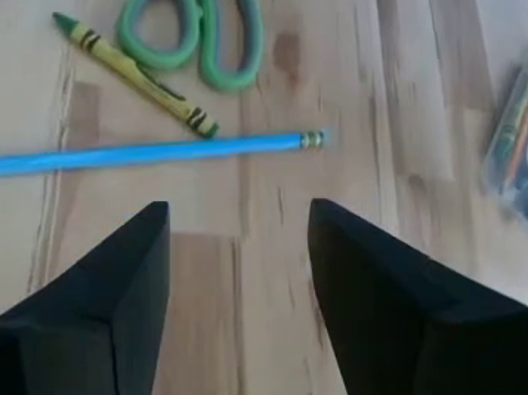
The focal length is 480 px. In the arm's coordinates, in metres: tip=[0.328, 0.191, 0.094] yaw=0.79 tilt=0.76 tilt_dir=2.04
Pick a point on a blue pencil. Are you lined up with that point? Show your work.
Blue pencil: at (126, 156)
Where the gripper would land if lowered straight down: (148, 261)
Offset right in the image ≈ -0.013 m
Offset up in the image ≈ 0.044 m
Image right, in the arm's axes = (cos(yaw), sin(yaw)) = (cos(0.79), sin(0.79)) = (0.704, 0.710)
Image up, in the arm's axes = (-sin(yaw), cos(yaw)) = (-0.710, 0.704)
Move = offset right * image right + offset up * image up = -0.013 * (0.704, 0.710) + 0.044 * (-0.710, 0.704) = (-0.040, 0.022) m
Target = tip + move = (0.328, 0.191) + (-0.040, 0.022) = (0.288, 0.213) m
Distance to move = sqrt((-0.040)^2 + 0.022^2) = 0.046 m
Lined up (within 0.02 m)? 0.046 >= 0.02, so no
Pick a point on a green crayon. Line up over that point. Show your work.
Green crayon: at (132, 79)
Where the gripper would land if lowered straight down: (148, 261)
Offset right in the image ≈ -0.012 m
Offset up in the image ≈ 0.081 m
Image right, in the arm's axes = (cos(yaw), sin(yaw)) = (cos(0.79), sin(0.79)) = (0.704, 0.710)
Image up, in the arm's axes = (-sin(yaw), cos(yaw)) = (-0.710, 0.704)
Move = offset right * image right + offset up * image up = -0.012 * (0.704, 0.710) + 0.081 * (-0.710, 0.704) = (-0.066, 0.049) m
Target = tip + move = (0.328, 0.191) + (-0.066, 0.049) = (0.262, 0.240) m
Distance to move = sqrt((-0.066)^2 + 0.049^2) = 0.082 m
Lined up before moving (within 0.02 m)? 0.082 >= 0.02, so no
